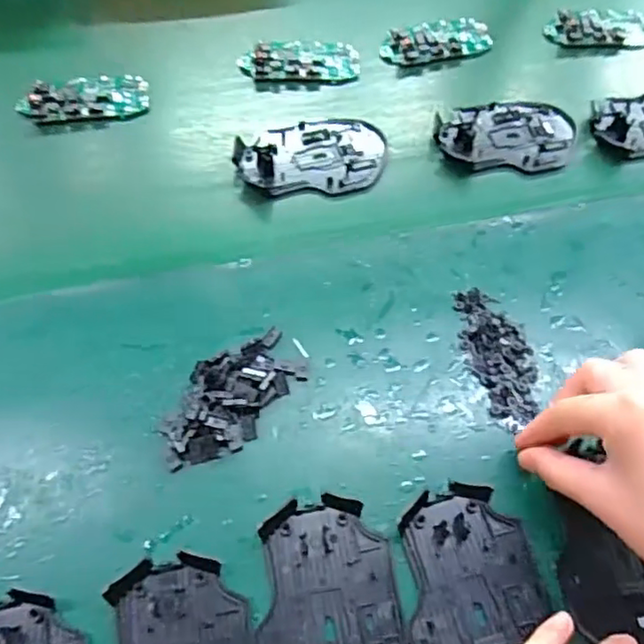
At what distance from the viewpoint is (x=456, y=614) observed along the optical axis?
32.0cm

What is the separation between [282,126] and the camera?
48.7 cm

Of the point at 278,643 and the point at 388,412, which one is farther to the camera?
the point at 388,412

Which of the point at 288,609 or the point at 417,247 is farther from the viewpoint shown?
the point at 417,247

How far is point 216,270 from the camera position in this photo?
41.7 centimetres

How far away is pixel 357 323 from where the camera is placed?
15.74 inches

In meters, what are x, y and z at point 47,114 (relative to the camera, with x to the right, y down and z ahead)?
(-0.210, -0.158, 0.475)

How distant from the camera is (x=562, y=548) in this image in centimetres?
33.5

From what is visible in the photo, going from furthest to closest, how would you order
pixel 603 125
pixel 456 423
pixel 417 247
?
pixel 603 125 > pixel 417 247 > pixel 456 423

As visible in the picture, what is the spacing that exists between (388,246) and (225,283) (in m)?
0.11

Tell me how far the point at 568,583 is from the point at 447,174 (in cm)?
28.9

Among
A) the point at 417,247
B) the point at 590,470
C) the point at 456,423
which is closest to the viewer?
the point at 590,470

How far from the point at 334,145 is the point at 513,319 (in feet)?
0.63

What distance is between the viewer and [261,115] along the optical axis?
1.624 ft

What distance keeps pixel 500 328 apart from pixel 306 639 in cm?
21.4

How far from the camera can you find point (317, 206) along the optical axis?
1.477 feet

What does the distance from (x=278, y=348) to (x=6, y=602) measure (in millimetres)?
194

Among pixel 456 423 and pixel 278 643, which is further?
pixel 456 423

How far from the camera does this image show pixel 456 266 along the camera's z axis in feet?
1.39

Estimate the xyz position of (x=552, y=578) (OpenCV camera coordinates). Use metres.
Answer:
(0.121, 0.135, 0.328)

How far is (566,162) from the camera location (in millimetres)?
487

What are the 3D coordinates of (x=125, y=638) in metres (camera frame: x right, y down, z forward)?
(-0.097, 0.157, 0.308)

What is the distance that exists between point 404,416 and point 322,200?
174mm
